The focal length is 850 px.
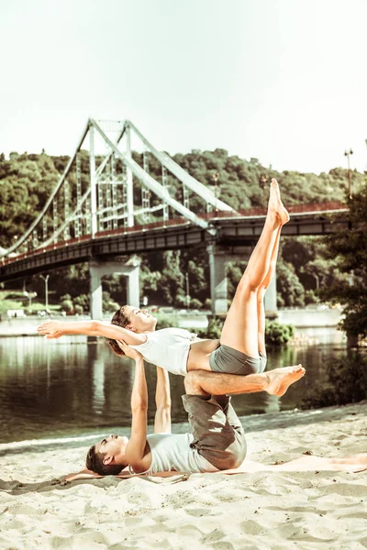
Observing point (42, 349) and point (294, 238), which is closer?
point (42, 349)

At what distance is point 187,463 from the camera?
16.1 feet

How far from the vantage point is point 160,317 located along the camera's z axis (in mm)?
45938

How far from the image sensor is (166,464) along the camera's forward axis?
498 cm

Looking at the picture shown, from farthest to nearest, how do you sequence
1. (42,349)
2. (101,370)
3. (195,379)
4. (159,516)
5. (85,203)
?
(85,203), (42,349), (101,370), (195,379), (159,516)

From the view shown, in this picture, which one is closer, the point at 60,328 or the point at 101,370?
the point at 60,328

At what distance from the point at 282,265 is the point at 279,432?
5579 centimetres

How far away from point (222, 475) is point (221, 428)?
0.26 meters

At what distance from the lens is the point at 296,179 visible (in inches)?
2731

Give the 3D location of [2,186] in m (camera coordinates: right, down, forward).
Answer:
(-13.71, -6.70, 64.06)

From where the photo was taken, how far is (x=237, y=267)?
63219 millimetres

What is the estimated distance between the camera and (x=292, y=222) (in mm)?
38344

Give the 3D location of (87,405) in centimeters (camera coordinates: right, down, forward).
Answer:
(-201, 274, 1777)

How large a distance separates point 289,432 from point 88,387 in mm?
13589

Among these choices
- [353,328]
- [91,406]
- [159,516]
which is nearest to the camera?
[159,516]

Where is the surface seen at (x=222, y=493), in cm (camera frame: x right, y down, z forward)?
(19, 108, 419)

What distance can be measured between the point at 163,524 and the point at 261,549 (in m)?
0.61

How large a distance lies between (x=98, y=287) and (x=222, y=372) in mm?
46683

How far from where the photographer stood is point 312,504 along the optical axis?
3.90 meters

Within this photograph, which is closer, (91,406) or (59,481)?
(59,481)

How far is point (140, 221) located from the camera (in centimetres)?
6362

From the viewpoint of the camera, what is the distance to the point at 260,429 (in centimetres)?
955

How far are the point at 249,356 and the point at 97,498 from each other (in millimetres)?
1099
